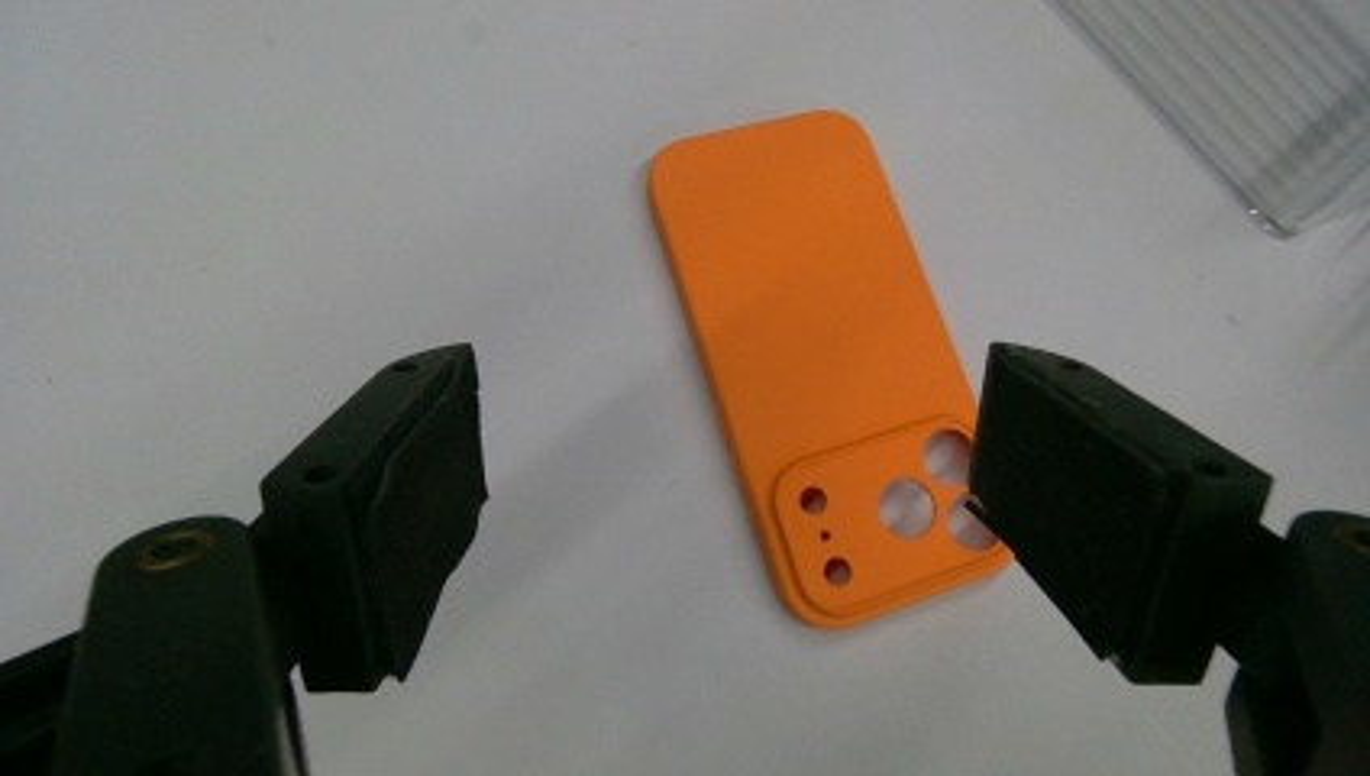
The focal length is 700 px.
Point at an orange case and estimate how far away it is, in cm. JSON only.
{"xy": [812, 305], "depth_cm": 21.0}
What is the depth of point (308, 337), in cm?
20.2
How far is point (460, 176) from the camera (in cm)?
21.9
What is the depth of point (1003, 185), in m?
0.242
